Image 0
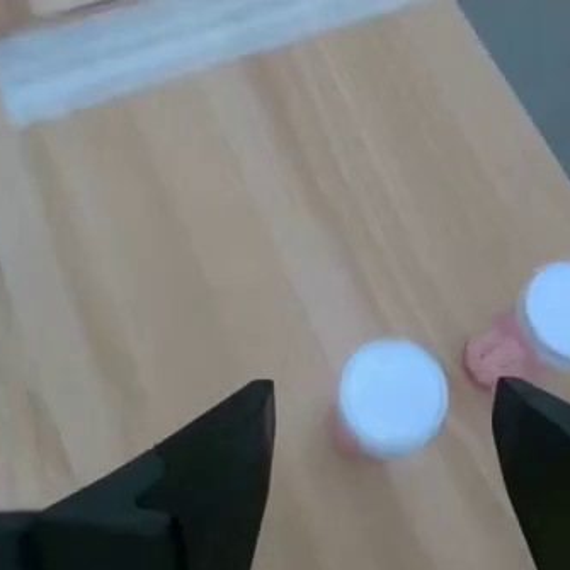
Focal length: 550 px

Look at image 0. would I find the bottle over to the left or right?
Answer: right
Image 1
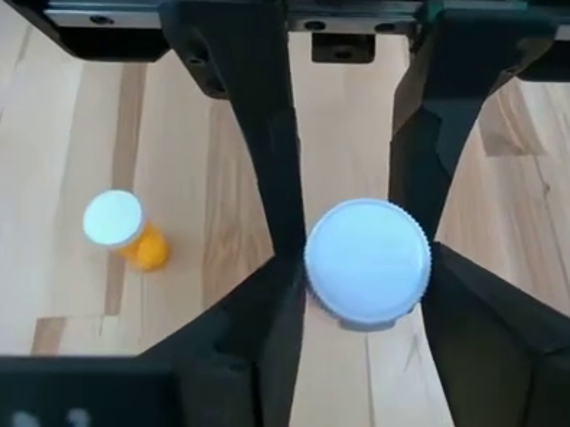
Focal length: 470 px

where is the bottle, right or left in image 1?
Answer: left
